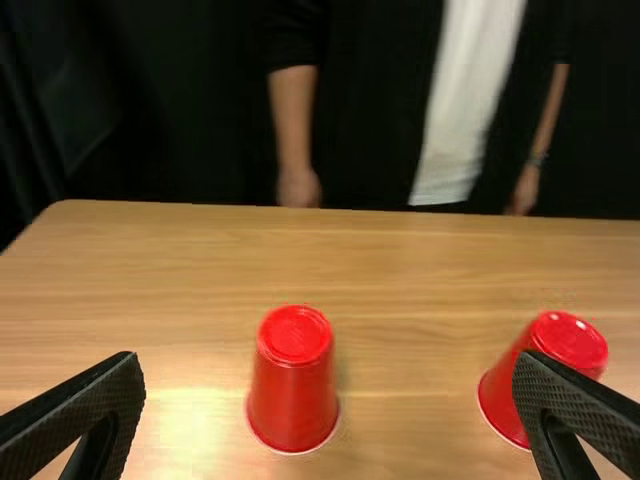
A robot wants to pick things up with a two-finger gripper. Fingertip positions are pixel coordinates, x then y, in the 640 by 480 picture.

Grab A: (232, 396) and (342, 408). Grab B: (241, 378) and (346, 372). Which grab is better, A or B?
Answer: B

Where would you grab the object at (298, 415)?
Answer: [[242, 363], [344, 368]]

